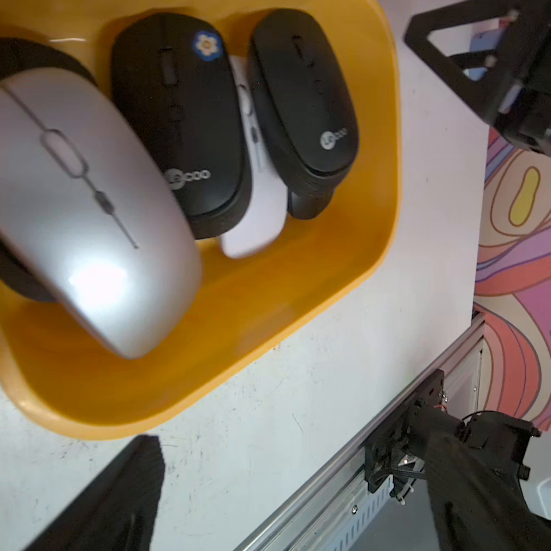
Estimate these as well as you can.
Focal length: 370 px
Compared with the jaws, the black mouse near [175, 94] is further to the left in the image.
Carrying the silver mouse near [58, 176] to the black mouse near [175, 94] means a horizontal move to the right in the frame.
